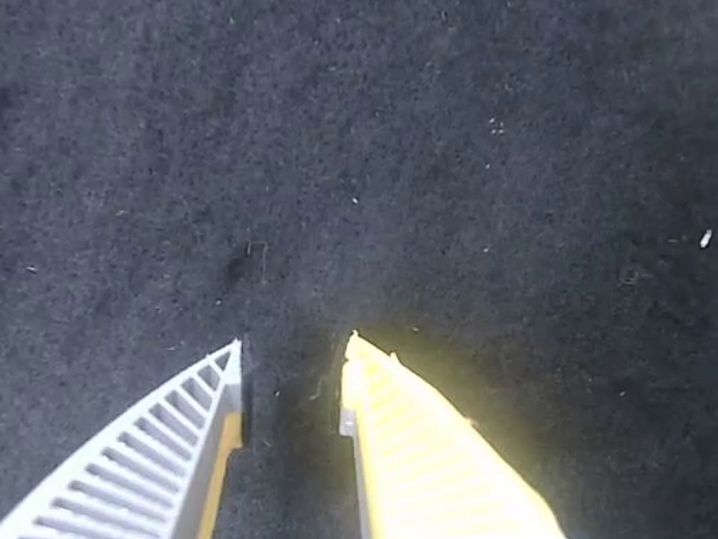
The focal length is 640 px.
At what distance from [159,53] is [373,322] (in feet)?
0.25

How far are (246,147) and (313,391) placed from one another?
55mm

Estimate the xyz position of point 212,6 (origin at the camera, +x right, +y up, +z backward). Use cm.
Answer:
(-3.2, 5.8, -14.1)

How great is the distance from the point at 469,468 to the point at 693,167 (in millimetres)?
92

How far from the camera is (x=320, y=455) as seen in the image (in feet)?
0.45

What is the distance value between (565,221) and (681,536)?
0.07 m

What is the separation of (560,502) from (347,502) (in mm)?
45

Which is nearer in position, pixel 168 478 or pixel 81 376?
pixel 168 478

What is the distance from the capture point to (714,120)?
146mm

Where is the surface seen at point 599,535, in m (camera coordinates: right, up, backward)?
(0.051, -0.056, -0.142)

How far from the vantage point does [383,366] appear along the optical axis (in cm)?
11.8

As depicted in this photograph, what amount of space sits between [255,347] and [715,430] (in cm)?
10.0

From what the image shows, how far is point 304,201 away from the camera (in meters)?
0.14

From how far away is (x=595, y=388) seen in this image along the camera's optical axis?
0.14 meters

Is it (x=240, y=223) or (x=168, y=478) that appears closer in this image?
(x=168, y=478)

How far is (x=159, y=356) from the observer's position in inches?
5.42

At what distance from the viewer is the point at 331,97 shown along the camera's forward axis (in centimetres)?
14.1

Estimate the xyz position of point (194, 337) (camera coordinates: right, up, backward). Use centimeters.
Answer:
(-3.6, -1.5, -13.8)

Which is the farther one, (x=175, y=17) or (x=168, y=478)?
(x=175, y=17)

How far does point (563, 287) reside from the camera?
0.14 metres

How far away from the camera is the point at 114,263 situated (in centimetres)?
13.8
